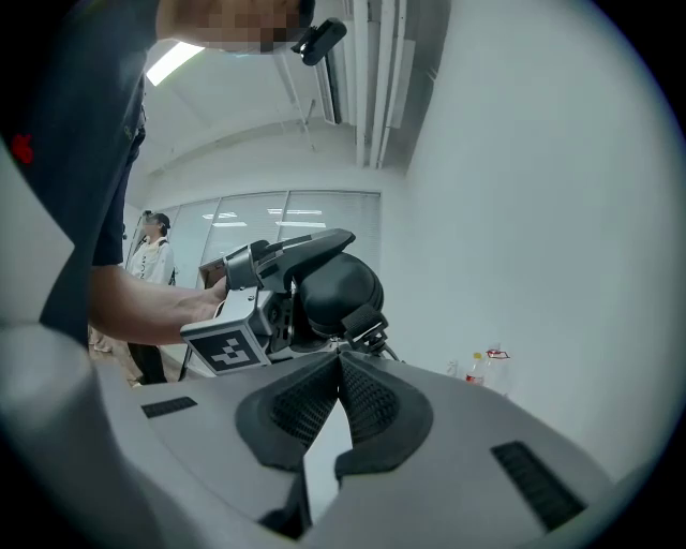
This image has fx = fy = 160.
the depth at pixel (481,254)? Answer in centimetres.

51.0 centimetres, roughly.

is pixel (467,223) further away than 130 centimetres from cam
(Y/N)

N

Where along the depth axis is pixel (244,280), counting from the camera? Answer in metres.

I'd estimate 0.136 metres.

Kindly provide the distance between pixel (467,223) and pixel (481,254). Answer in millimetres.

Somewhere around 184 millimetres.

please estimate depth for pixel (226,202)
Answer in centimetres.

The depth is 198.4 centimetres.

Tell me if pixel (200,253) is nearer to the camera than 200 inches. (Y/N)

Y

